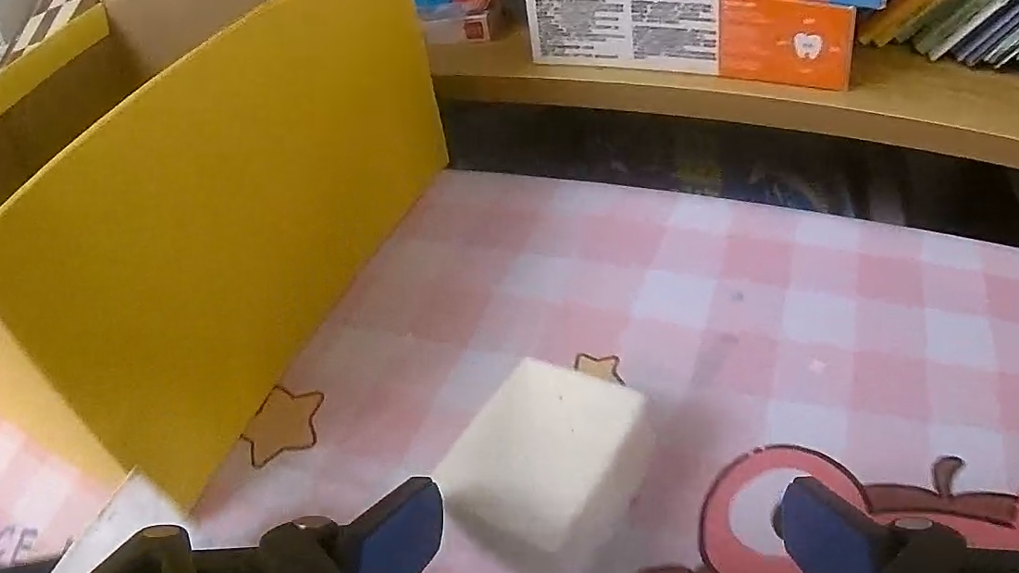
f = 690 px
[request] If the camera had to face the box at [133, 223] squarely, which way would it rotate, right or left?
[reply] left
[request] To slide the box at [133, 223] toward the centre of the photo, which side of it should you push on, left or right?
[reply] left
